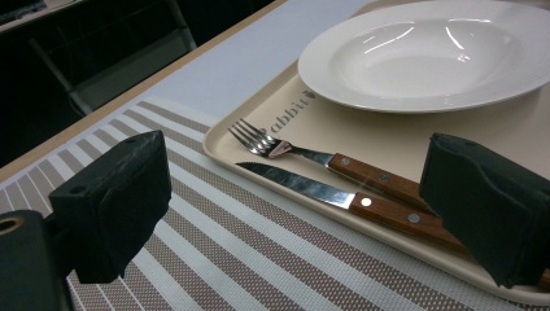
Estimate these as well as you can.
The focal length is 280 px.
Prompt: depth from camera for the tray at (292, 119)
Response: approx. 27.3 cm

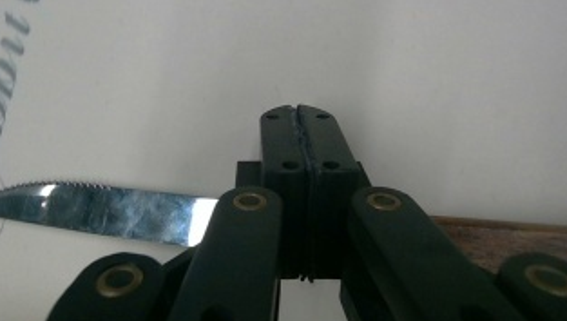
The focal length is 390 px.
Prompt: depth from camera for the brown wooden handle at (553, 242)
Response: approx. 8.6 cm

